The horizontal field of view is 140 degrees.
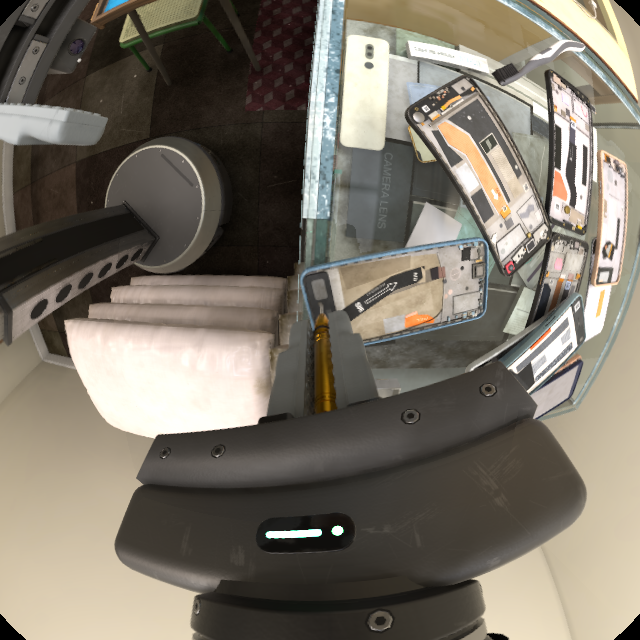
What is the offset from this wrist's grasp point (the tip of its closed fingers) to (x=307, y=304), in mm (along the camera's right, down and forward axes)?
(-11, -17, 39)

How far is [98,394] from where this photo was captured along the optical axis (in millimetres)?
667

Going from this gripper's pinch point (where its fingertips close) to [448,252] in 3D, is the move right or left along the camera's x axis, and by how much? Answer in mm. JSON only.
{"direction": "right", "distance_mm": 96}

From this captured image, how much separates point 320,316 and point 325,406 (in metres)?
0.08

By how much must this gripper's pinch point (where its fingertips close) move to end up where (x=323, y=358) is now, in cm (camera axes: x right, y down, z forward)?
(0.0, 1.2, -3.3)

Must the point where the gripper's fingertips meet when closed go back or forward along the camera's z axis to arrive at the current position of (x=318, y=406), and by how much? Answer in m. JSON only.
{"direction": "back", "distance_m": 0.059}

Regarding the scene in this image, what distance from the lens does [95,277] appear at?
556 mm

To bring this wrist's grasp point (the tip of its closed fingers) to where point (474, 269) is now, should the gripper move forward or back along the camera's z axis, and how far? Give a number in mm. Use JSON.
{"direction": "forward", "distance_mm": 32}

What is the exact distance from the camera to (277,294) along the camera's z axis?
3.028ft

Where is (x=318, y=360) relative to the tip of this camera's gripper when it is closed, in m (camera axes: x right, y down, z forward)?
(-0.002, 0.013, -0.033)

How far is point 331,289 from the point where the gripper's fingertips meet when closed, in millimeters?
45

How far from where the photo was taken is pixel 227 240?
1079mm

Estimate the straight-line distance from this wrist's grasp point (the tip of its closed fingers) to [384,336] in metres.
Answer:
0.07

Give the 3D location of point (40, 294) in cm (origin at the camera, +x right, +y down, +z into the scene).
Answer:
(-59.5, -5.4, 32.6)

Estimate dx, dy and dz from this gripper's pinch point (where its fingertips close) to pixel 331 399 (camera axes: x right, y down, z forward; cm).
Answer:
(0.3, 2.4, -5.7)

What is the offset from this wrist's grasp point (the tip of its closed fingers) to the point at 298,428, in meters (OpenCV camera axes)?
(-0.007, 0.021, -0.090)

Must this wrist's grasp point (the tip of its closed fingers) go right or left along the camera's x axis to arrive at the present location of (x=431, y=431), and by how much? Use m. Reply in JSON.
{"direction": "right", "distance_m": 0.023}

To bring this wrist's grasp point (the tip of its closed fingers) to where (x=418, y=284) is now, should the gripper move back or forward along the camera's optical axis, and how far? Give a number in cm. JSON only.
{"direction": "forward", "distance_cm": 3.7}
